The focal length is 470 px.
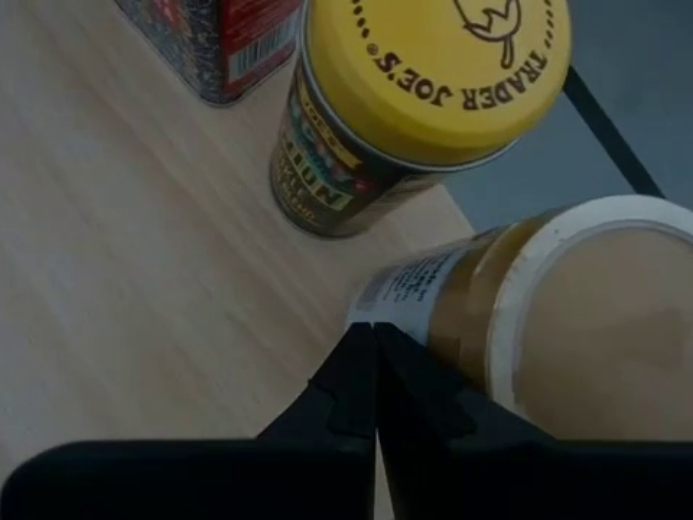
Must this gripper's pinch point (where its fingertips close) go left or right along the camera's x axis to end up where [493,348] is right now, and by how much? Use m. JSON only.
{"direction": "right", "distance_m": 0.018}

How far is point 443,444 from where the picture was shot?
0.059 metres

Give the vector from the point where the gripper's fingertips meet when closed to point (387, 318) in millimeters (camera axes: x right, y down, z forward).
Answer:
(4, -3, 17)

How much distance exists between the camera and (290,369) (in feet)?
0.571

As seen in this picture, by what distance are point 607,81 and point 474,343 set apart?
151.9cm

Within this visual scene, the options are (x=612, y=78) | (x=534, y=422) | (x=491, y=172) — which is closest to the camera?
(x=534, y=422)

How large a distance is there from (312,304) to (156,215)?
0.066 metres

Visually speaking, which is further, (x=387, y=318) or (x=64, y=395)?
(x=64, y=395)

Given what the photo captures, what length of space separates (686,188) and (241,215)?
1.551 metres

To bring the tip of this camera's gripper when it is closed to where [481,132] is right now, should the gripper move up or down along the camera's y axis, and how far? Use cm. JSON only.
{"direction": "up", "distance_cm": 4.1}

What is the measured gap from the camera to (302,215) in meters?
0.160

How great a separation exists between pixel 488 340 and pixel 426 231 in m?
0.114

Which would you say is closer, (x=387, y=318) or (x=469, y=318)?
(x=469, y=318)

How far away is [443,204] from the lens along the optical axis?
0.194 metres

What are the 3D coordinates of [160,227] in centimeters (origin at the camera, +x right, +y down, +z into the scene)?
(-6.8, -1.2, 16.9)

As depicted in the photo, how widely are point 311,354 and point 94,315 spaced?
7.9 cm

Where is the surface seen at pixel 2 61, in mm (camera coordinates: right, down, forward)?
(-124, -72, 163)

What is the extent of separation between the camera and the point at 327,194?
0.127m

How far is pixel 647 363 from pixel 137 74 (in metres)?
0.182

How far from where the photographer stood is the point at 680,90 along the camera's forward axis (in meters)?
1.381

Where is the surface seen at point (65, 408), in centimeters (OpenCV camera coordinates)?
(-9.7, 5.1, 15.6)

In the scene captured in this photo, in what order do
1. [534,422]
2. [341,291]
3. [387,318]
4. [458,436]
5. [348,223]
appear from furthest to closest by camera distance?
[341,291] → [348,223] → [387,318] → [534,422] → [458,436]

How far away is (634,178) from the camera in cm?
131.1

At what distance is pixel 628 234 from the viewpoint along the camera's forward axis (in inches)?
3.36

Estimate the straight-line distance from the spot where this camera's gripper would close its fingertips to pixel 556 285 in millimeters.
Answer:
43

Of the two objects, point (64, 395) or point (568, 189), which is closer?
point (64, 395)

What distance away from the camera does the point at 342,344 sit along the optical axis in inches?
3.57
